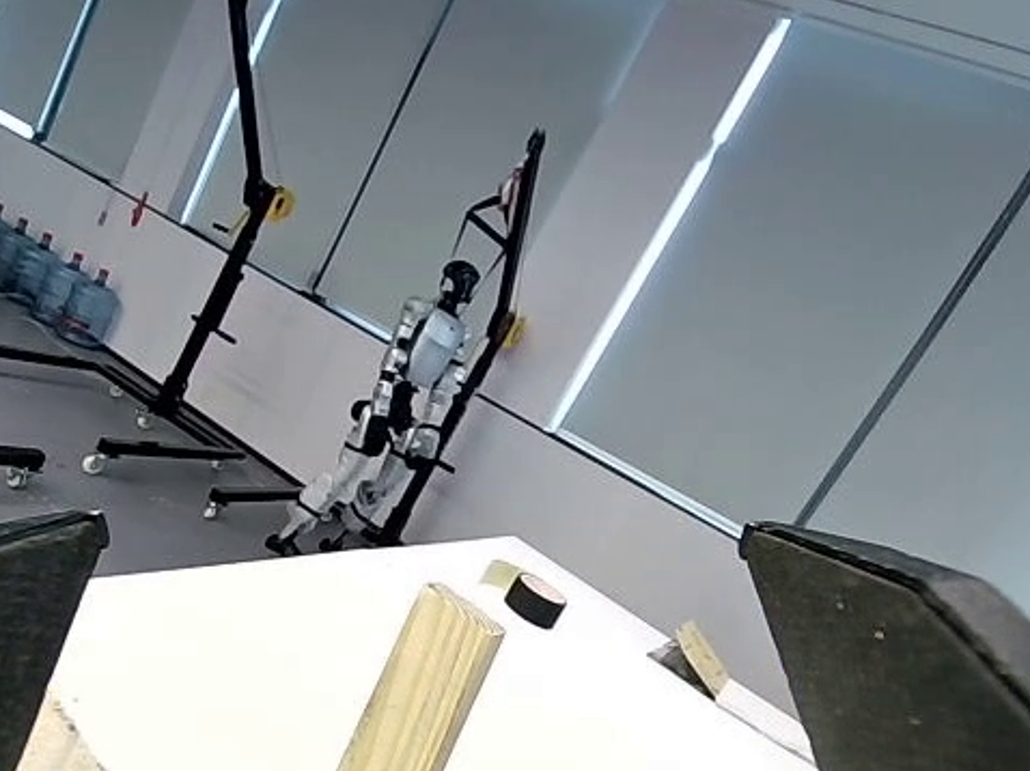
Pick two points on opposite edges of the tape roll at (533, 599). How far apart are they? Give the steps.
Real size ≈ 8.7 cm
Opposite edges: (511, 586), (559, 615)
Apparent size = √((559 − 511)² + (615 − 586)²) = 56 px
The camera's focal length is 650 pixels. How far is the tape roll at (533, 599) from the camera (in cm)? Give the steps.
Depth = focal length × real size / apparent size = 650 × 8.7 / 56 = 101.0 cm
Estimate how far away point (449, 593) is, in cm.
21.3
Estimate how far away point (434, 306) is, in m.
2.135
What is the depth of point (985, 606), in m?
0.061
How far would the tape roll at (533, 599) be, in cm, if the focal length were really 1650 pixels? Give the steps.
Depth = focal length × real size / apparent size = 1650 × 8.7 / 56 = 256.3 cm
